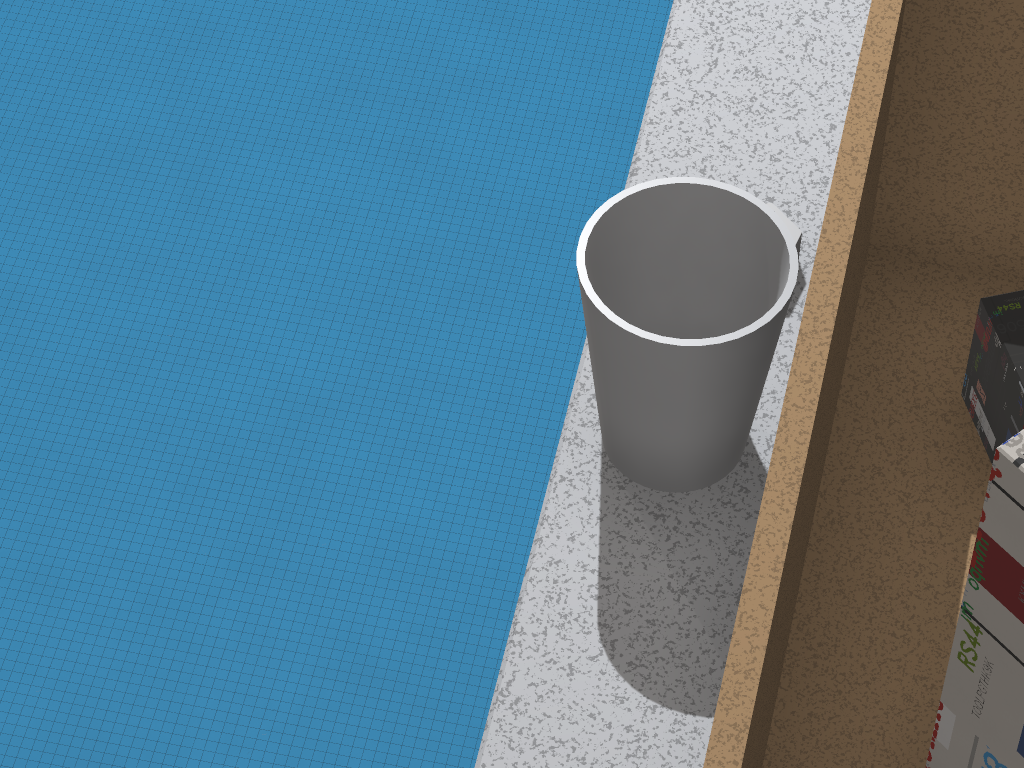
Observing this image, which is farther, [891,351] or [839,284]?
[891,351]

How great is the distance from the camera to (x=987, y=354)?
108.0 centimetres

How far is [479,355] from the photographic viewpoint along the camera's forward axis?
2.309 m

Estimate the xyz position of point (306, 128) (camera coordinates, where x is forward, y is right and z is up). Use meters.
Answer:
(2.457, -0.171, 0.212)

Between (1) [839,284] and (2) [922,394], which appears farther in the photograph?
(2) [922,394]

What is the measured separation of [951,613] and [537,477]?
1.185 m

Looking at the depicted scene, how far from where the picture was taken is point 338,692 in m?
2.119

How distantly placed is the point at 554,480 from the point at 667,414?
0.069 m

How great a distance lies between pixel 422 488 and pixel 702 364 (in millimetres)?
1221

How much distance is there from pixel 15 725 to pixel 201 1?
73.2cm

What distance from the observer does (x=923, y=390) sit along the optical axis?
3.682 feet

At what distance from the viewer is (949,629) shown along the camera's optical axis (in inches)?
41.57

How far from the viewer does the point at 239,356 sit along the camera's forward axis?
2.308 m

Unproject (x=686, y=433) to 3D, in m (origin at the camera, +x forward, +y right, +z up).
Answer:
(1.059, 0.063, -0.018)

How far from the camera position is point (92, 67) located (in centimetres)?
250.0

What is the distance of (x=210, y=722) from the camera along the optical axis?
6.900ft

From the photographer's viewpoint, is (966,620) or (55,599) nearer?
(966,620)

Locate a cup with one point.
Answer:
(682, 289)
